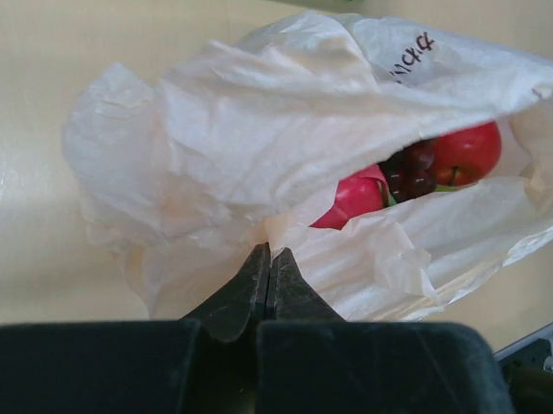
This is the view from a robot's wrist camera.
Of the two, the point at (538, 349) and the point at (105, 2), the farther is the point at (538, 349).
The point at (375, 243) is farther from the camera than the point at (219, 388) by 13.8 cm.
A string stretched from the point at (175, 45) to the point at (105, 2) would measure 4.8 cm.
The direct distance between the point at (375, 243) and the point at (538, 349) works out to 44.8 cm.
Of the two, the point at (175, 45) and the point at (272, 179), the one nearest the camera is the point at (272, 179).
